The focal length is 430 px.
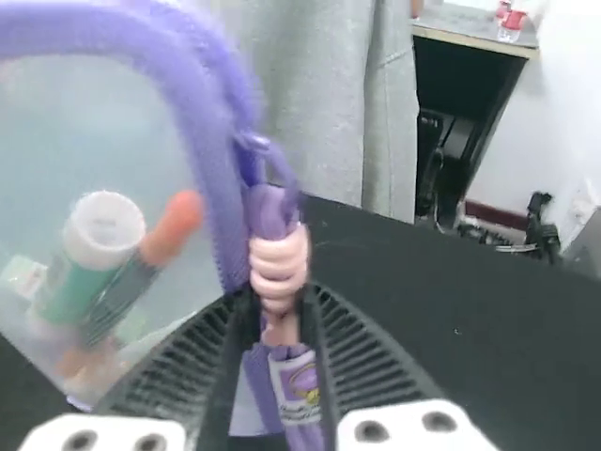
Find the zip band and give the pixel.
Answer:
[202,141]

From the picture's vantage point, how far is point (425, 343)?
0.290 meters

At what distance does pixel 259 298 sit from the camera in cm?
12.8

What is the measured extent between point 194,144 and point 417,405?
0.076 meters

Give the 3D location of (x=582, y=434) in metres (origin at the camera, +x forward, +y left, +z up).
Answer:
(0.248, -0.169, -0.126)

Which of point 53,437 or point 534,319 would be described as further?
point 534,319

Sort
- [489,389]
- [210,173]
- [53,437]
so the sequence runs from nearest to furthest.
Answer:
[53,437]
[210,173]
[489,389]

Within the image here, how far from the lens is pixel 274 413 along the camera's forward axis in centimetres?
15.2

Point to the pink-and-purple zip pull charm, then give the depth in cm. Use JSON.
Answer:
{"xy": [277, 272], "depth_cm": 12.2}

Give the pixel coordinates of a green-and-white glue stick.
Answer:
(89, 244)

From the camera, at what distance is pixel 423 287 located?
33.1cm

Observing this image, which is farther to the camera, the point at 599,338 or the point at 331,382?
the point at 599,338

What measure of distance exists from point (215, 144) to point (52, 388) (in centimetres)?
21.4

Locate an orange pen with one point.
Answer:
(155, 248)

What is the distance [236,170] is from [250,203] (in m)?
0.011

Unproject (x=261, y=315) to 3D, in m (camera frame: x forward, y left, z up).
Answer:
(0.131, 0.010, -0.029)

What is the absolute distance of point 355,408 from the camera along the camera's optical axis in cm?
8.3

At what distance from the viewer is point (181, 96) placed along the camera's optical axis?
0.327 feet

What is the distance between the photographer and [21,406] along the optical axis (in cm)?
23.3

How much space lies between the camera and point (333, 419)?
0.264 feet

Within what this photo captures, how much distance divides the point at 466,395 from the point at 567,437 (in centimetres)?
5.9
